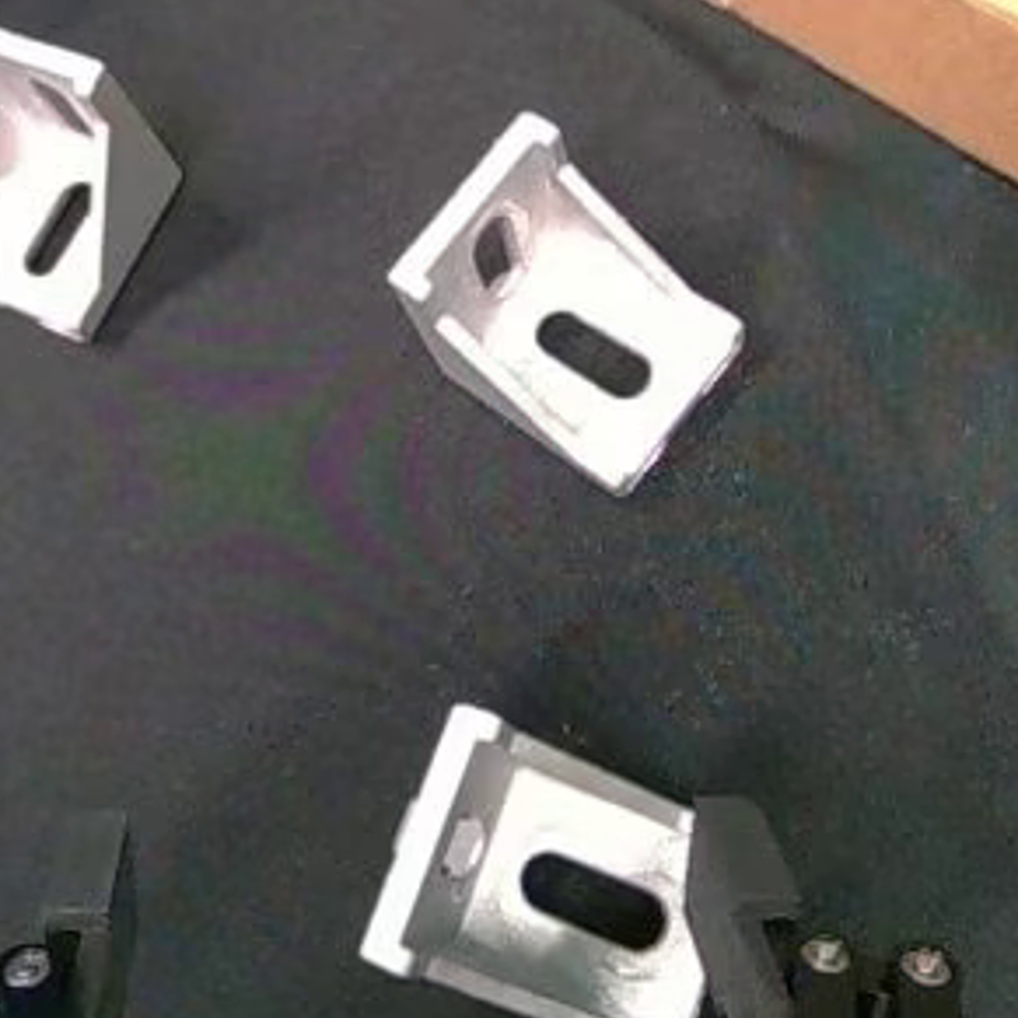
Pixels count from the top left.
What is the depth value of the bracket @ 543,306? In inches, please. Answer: 9.3 inches.
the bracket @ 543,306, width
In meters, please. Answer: 0.036 meters.
